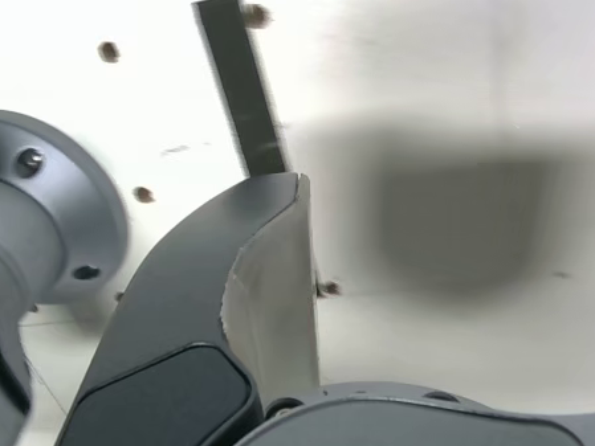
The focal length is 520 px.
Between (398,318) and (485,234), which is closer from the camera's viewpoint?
(485,234)

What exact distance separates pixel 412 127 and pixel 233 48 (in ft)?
0.262

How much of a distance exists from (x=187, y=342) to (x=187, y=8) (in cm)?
16.3

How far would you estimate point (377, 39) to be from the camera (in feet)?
0.652

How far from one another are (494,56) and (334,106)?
65 millimetres

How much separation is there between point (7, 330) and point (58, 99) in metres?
0.099

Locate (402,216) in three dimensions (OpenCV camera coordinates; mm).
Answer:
(48, -3, 239)

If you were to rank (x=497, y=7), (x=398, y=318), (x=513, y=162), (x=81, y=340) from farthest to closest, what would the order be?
(x=81, y=340), (x=398, y=318), (x=513, y=162), (x=497, y=7)

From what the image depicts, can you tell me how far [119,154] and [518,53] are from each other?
0.174 meters

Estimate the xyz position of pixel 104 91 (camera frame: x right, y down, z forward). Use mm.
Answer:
(-83, -56, 222)

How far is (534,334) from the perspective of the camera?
26.7cm

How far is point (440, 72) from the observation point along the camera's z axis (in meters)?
0.203

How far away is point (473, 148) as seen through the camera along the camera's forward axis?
0.218 meters

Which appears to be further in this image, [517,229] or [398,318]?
[398,318]

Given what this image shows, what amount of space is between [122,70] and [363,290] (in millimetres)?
153

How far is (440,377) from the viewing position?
29.2 centimetres

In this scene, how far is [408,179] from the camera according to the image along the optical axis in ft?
0.750

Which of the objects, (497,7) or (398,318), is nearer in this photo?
(497,7)

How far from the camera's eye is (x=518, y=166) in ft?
0.720

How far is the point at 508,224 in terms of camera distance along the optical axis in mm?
235

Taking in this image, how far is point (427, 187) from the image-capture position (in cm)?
23.0

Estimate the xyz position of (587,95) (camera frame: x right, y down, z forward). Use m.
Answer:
(0.114, -0.050, 0.201)

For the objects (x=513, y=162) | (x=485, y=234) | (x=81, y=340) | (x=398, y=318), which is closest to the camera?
(x=513, y=162)
